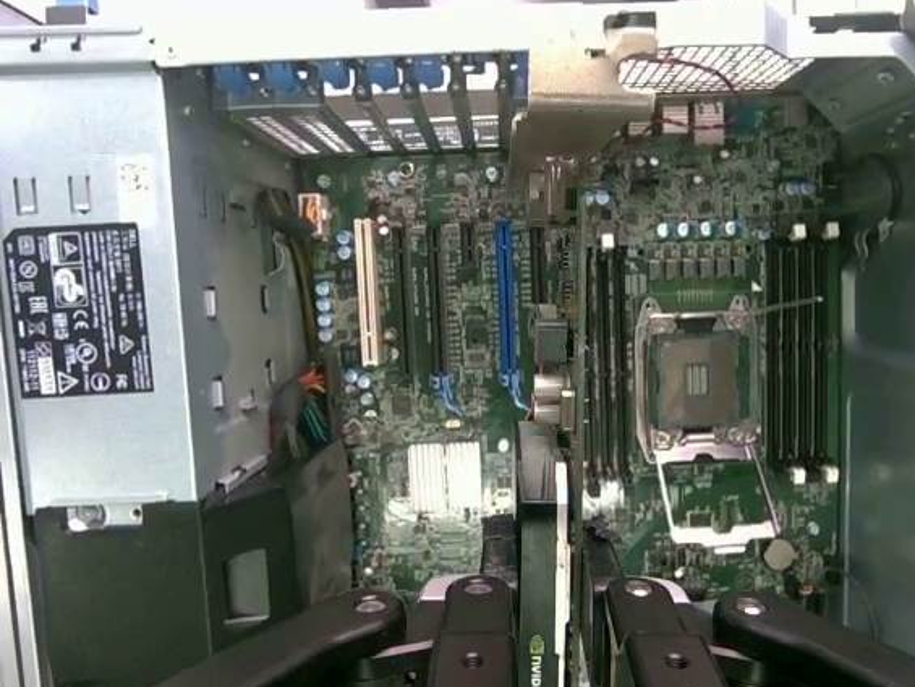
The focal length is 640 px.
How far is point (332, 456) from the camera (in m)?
0.345
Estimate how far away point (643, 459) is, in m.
0.396
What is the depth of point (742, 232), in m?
0.387
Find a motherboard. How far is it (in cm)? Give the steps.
Position in the image: (677, 268)
Endpoints: (325, 362), (837, 345)
Size in the image = √((837 − 325)² + (362 − 345)²) = 512 px
Actual size ≈ 31.2 cm
Depth = focal length × actual size / size in the image = 640 × 31.2 / 512 = 39.0 cm
